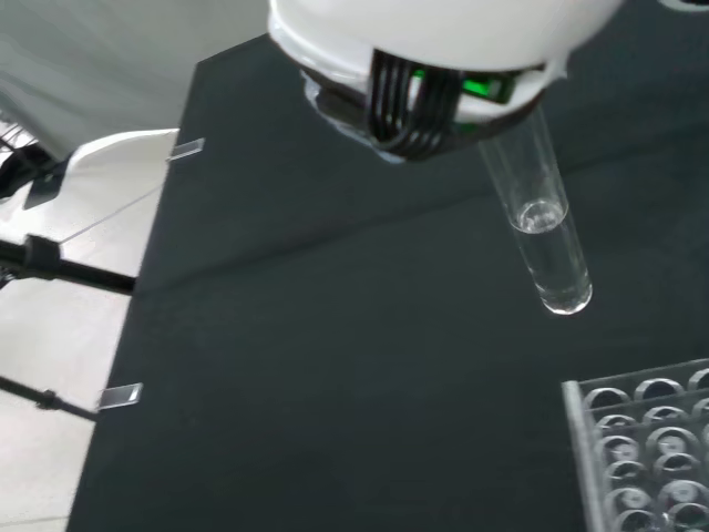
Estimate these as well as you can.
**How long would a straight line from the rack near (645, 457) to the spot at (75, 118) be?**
Around 79.0 inches

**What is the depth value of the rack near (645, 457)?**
Around 14.3 inches

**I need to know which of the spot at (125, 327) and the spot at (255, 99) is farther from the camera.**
The spot at (255, 99)

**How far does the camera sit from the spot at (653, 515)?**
Around 13.6 inches

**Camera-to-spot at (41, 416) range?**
Around 65.2 inches

